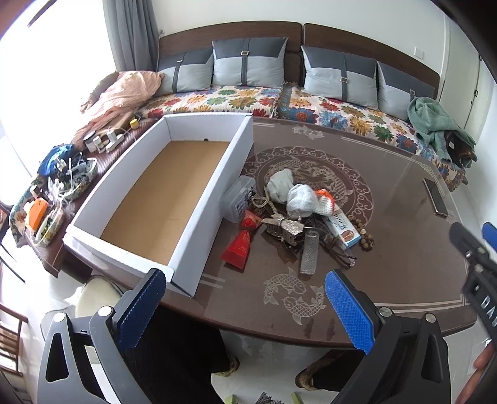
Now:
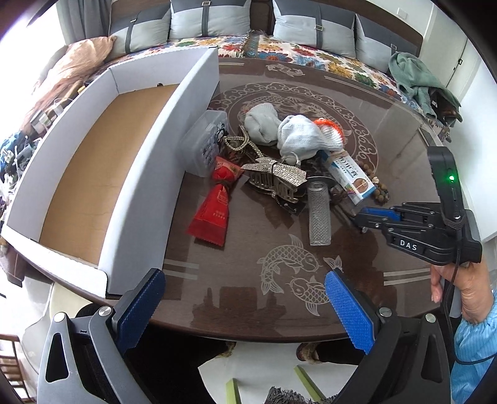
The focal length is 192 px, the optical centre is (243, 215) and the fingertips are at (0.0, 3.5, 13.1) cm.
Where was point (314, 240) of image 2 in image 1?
[302, 270]
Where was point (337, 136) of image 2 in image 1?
[329, 203]
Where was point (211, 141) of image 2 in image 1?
[242, 199]
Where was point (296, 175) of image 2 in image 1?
[296, 227]
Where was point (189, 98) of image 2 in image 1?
[231, 165]
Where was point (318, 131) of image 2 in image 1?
[313, 199]
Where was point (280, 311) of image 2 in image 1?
[274, 317]
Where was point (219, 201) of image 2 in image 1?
[243, 240]
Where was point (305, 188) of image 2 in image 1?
[303, 235]
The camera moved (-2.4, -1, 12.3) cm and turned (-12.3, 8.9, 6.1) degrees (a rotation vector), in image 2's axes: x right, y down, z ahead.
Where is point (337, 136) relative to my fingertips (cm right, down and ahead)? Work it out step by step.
Same point in image 1: (329, 203)
Lens distortion: too large to triangulate
Estimated depth ≈ 24.3 cm
Right of the camera ≈ 14.1 cm
Down from the camera ≈ -11.8 cm
From the fingertips = (right, down, depth) - fingertips = (14.1, -11.8, 24.3) - (0.0, 3.5, 13.1) = (14.1, -15.3, 11.2) cm
Between the fingers? no
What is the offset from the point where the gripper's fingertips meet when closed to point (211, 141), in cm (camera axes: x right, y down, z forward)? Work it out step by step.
Same point in image 1: (242, 199)
Lens distortion: too large to triangulate
Estimated depth ≈ 24.0 cm
Right of the camera ≈ -4.3 cm
Down from the camera ≈ -9.9 cm
From the fingertips = (right, down, depth) - fingertips = (-4.3, -9.9, 24.0) - (0.0, 3.5, 13.1) = (-4.3, -13.4, 10.9) cm
Between the fingers? no
